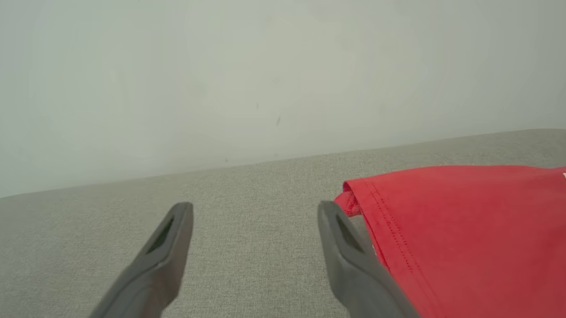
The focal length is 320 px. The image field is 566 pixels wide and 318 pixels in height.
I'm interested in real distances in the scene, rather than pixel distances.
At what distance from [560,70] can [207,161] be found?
0.62m

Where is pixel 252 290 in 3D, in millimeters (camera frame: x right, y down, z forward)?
(-25, 108, 251)

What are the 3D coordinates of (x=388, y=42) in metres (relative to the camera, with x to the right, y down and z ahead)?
(0.163, -0.179, 0.503)

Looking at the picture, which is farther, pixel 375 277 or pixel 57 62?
pixel 57 62

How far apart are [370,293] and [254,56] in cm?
49.5

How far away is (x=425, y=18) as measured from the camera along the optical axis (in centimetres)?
48.3

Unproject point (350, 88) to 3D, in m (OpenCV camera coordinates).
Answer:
(0.112, -0.118, 0.541)

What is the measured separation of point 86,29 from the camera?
51.1 centimetres

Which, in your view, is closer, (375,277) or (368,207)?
(375,277)

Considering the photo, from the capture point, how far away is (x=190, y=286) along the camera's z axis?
0.863 ft

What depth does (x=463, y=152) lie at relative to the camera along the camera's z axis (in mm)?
389

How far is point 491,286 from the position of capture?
16.9 cm

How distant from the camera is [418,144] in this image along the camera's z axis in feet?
1.39

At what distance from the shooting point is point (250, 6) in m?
0.48

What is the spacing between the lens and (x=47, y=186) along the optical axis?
685 mm

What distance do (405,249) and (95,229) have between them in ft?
1.11

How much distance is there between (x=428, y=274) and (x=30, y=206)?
1.767 ft

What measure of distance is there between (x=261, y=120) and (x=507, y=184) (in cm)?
41.6

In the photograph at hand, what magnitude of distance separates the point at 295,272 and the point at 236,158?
15.38 inches

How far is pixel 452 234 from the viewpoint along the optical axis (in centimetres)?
20.6

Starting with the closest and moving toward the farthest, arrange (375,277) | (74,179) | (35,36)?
1. (375,277)
2. (35,36)
3. (74,179)

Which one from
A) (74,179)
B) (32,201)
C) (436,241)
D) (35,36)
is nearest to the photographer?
(436,241)
